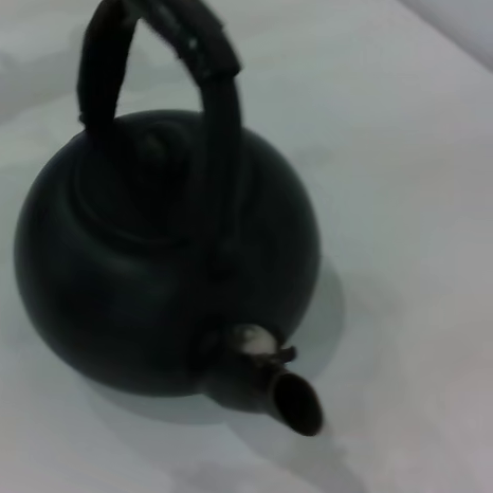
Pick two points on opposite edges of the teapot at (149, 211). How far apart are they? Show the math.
Real size ≈ 11.5 cm
Opposite edges: (21, 213), (312, 209)
Size in pixels = √((312 − 21)² + (213 − 209)²) = 291 px
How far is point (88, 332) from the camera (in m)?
0.228
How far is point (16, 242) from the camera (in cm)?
25.6
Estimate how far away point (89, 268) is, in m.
0.225
